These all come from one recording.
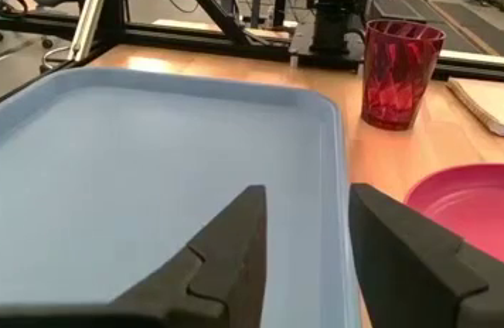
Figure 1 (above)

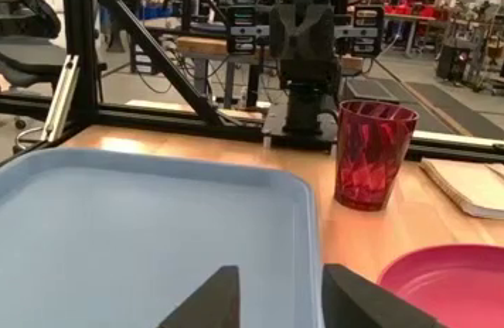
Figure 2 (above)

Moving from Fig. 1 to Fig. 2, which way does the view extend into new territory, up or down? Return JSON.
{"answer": "up"}

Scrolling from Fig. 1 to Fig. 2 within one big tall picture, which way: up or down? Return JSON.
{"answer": "up"}

